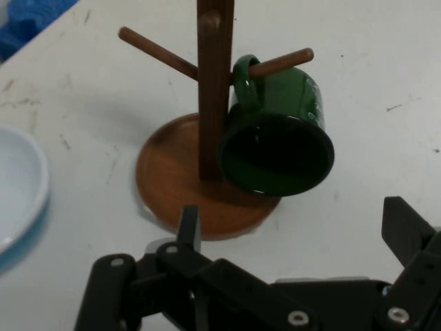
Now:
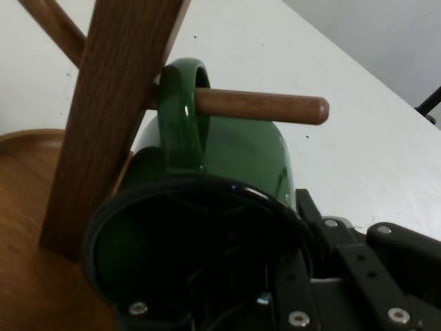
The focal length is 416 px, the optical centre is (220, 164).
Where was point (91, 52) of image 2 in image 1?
[200, 71]
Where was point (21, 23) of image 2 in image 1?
[130, 62]
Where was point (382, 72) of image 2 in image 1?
out of view
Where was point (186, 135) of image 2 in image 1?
[252, 90]
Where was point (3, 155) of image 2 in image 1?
[161, 141]
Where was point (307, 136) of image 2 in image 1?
[343, 56]
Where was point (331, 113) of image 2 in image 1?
[358, 30]
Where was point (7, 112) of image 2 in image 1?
[150, 118]
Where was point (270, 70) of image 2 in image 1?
[299, 18]
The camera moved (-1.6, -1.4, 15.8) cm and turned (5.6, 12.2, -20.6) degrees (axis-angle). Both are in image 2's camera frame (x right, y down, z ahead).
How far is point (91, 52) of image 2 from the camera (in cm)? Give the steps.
Same point in image 1: (200, 71)
Lens distortion: small
Corrected for the turn = (200, 71) rotated by (-5.6, -12.2, 20.6) degrees = (140, 93)
Disparity in x = 140 - 91 = 49 px
Pixels from centre = 140 - 220 = -80 px
Depth = (focal length · move right - pixels from centre · move ahead) / disparity = (416 · (-1.6) - (-80) · 15.8) / 49 = (-665.6 - (-1264)) / 49 = 598.4 / 49 = 12.2 cm
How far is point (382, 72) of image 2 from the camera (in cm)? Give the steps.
Same point in image 1: out of view, so can't triangulate
Depth by eye ≈ 92.8 cm
